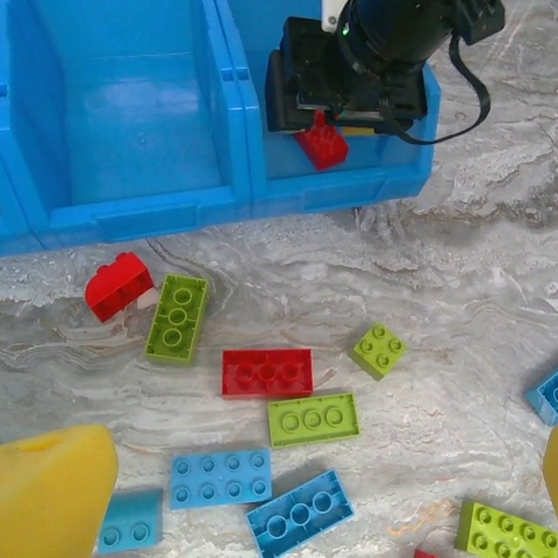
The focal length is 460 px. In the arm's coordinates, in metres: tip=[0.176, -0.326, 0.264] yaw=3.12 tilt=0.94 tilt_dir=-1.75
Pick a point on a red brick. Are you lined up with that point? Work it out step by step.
Red brick: pixel (267, 372)
Spot straight below the gripper: (259, 495)
Offset right in the picture ≈ 0.001 m
Offset up in the picture ≈ 0.080 m
Picture right, in the arm's axes = (cos(yaw), sin(yaw)) = (cos(3.12), sin(3.12)) = (-1.000, 0.022)
Picture up, in the arm's axes = (-sin(yaw), cos(yaw)) = (-0.022, -1.000)
Move = offset right × picture right + offset up × picture up = 0.001 × (-1.000, 0.022) + 0.080 × (-0.022, -1.000) = (-0.003, -0.080) m
New position = tip + move = (0.176, -0.326) + (-0.003, -0.080) = (0.173, -0.406) m
Length of the move = √((-0.003)² + (-0.080)²) = 0.080 m
Lined up (within 0.02 m)? 0.080 ≥ 0.02, so no
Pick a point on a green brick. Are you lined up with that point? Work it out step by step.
Green brick: pixel (314, 420)
Spot straight below the gripper: (259, 495)
Offset right in the picture ≈ 0.037 m
Offset up in the picture ≈ 0.050 m
Picture right, in the arm's axes = (cos(yaw), sin(yaw)) = (cos(3.12), sin(3.12)) = (-1.000, 0.022)
Picture up, in the arm's axes = (-sin(yaw), cos(yaw)) = (-0.022, -1.000)
Move = offset right × picture right + offset up × picture up = 0.037 × (-1.000, 0.022) + 0.050 × (-0.022, -1.000) = (-0.038, -0.049) m
New position = tip + move = (0.176, -0.326) + (-0.038, -0.049) = (0.138, -0.375) m
Length of the move = √((-0.038)² + (-0.049)²) = 0.062 m
Lined up (within 0.02 m)? 0.062 ≥ 0.02, so no
